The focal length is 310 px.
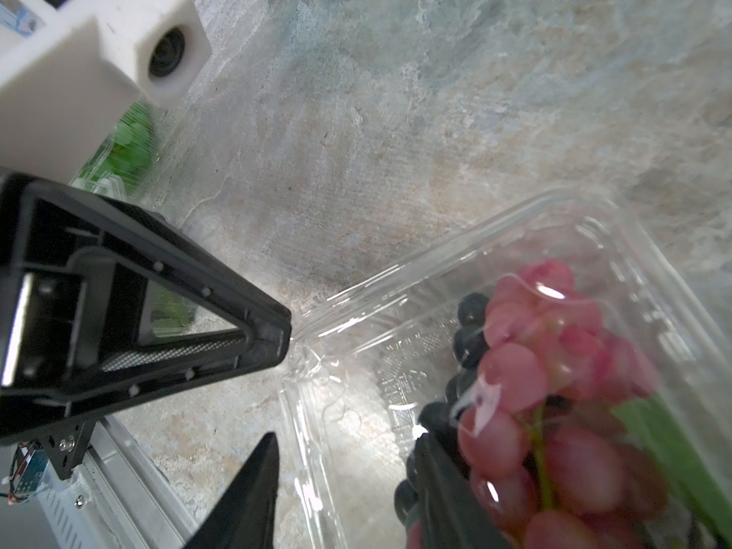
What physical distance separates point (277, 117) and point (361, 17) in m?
0.094

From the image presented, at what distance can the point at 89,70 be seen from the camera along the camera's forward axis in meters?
0.092

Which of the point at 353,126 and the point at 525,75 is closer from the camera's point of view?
the point at 525,75

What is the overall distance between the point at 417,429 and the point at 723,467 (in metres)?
0.123

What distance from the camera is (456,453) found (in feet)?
0.381

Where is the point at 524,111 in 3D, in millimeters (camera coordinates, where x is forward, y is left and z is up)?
(171, -86, 83)

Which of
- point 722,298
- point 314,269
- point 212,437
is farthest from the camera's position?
point 212,437

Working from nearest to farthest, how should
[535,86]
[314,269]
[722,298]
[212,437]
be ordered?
[722,298] → [535,86] → [314,269] → [212,437]

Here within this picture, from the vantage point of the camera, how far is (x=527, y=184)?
0.540 ft

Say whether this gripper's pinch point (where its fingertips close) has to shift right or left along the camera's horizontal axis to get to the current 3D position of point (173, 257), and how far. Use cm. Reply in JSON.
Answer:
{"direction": "left", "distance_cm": 6.4}

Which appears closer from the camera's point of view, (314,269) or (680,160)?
(680,160)

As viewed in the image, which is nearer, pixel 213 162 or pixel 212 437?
pixel 212 437

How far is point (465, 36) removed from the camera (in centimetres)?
19.1

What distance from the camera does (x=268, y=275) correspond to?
0.231 meters

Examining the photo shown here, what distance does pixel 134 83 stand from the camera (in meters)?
0.092

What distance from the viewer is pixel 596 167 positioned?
0.155 m

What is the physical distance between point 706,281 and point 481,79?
14.1 centimetres

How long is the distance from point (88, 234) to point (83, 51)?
0.165 ft

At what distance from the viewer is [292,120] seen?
24.5 cm

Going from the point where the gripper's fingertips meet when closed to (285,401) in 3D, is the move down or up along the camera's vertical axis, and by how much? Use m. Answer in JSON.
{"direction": "down", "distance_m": 0.032}

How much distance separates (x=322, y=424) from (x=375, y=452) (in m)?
0.038

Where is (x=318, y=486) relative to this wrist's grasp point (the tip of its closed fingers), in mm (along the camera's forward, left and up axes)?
(101, 28, -76)

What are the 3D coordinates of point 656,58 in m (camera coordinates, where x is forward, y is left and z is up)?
(0.151, -0.138, 0.096)

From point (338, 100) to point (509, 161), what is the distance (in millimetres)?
130

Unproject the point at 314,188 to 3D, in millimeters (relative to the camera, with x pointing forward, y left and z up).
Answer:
(224, 39, 58)

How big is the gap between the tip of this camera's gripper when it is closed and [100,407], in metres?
0.089

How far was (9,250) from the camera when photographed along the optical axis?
8.3 cm
